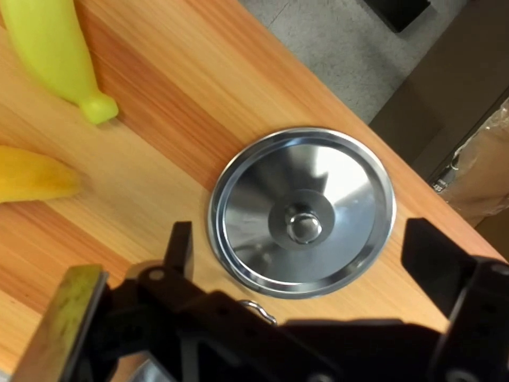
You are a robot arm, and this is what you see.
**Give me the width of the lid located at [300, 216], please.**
101 mm

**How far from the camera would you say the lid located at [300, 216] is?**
210 mm

